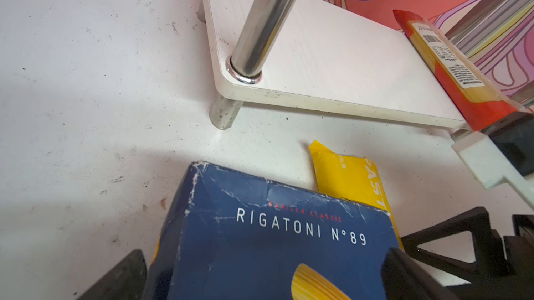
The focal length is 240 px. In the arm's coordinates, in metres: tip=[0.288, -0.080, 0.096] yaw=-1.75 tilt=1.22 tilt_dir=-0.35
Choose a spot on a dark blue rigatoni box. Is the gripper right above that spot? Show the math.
Dark blue rigatoni box: pixel (263, 270)
Going straight down, the gripper lands at: (242, 276)
Error right in the image ≈ 0.012 m
Error up in the image ≈ 0.003 m
Image right, in the arm's axes = (cos(yaw), sin(yaw)) = (cos(-1.75), sin(-1.75)) = (-0.178, -0.984)
Image up, in the arm's axes = (-sin(yaw), cos(yaw)) = (0.984, -0.178)
Move = error right · image right + error up · image up = 0.012 · (-0.178, -0.984) + 0.003 · (0.984, -0.178) = (0.001, -0.012) m
New position = tip + move = (0.288, -0.080) + (0.001, -0.012) = (0.289, -0.092) m
Length of the move = √(0.001² + (-0.012)²) = 0.012 m
Lined up (within 0.02 m)? 0.012 < 0.02, so yes
